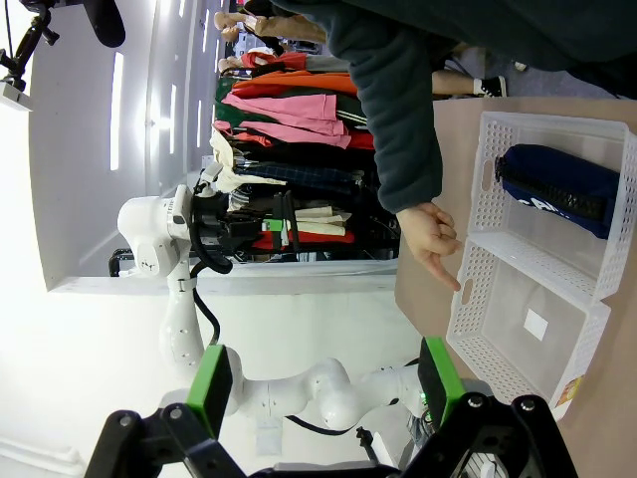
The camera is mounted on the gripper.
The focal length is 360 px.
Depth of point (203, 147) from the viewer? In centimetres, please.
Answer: 592.8 centimetres
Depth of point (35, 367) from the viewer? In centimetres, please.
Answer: 185.4 centimetres
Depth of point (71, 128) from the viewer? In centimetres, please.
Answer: 199.6 centimetres
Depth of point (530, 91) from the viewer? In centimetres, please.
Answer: 142.9 centimetres
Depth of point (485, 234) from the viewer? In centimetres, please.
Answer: 57.4 centimetres
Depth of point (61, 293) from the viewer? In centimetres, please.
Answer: 180.8 centimetres
